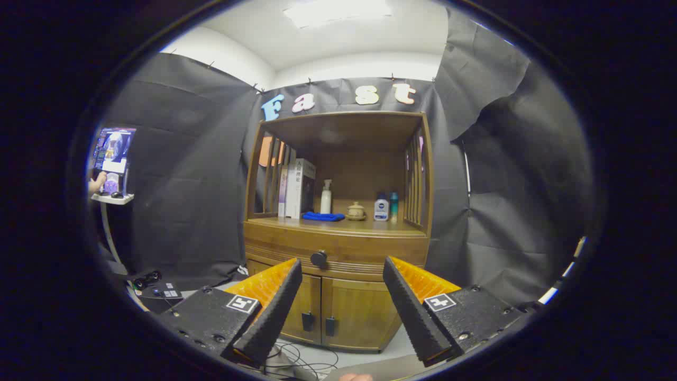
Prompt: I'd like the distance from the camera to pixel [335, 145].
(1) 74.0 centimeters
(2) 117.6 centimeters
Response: (1) 74.0 centimeters

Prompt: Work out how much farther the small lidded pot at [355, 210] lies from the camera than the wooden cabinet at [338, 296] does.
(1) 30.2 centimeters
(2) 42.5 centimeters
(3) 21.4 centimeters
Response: (1) 30.2 centimeters

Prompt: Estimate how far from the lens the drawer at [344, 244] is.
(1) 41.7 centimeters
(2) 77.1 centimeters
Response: (1) 41.7 centimeters

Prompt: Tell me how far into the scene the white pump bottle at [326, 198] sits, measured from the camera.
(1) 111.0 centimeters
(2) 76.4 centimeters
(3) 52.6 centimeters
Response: (2) 76.4 centimeters

